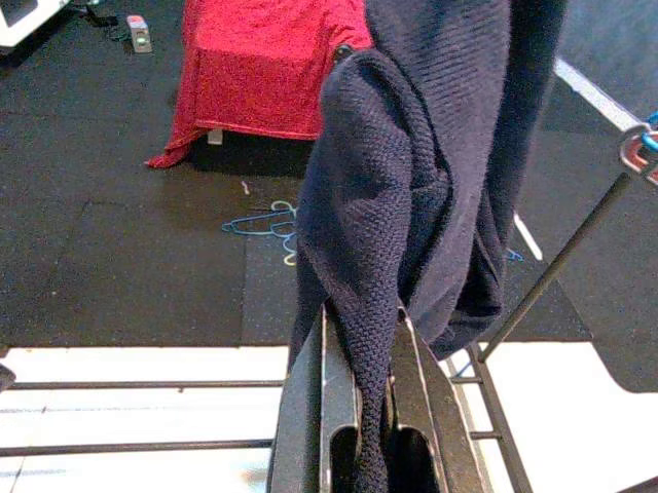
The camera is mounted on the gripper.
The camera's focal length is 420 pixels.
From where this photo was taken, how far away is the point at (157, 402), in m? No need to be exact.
0.79 m
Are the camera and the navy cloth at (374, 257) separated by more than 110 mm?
no
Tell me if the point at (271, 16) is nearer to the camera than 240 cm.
yes
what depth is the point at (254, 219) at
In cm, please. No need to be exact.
113 cm
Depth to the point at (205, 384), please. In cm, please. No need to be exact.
81 cm
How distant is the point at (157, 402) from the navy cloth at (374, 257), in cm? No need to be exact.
84 cm
